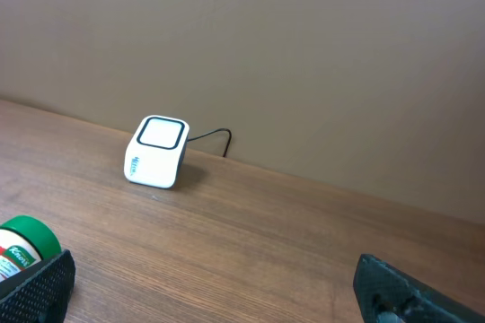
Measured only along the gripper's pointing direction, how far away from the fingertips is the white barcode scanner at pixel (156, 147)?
That'd be 381 mm.
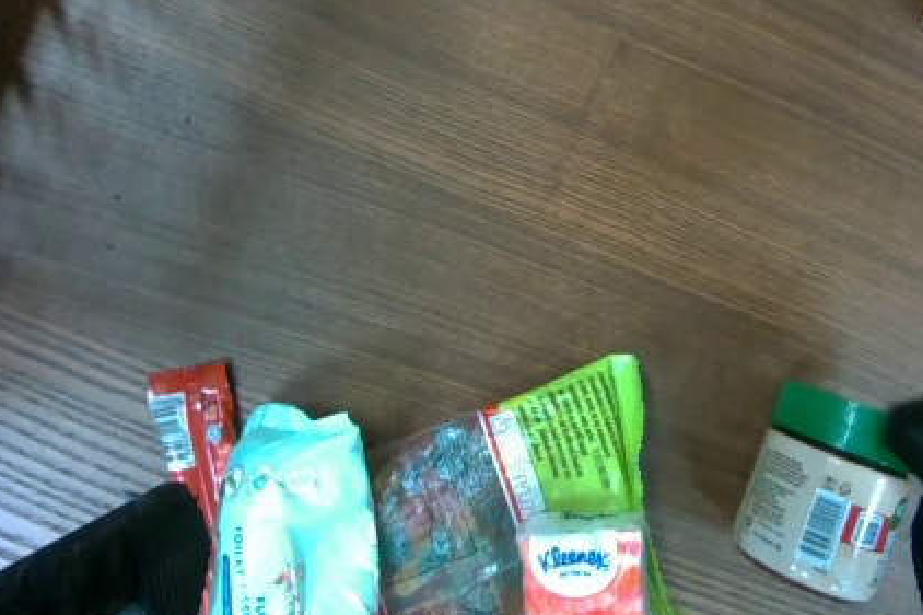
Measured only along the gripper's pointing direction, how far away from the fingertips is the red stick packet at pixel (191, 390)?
That'd be 184 mm.
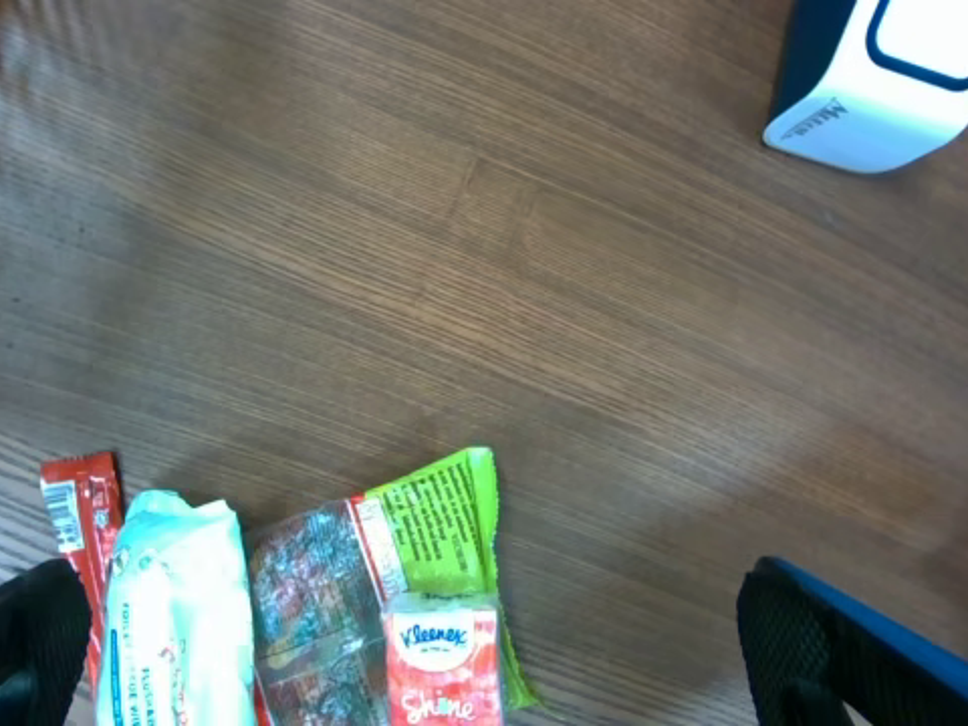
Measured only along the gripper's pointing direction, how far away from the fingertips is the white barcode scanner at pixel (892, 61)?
That'd be 284 mm.
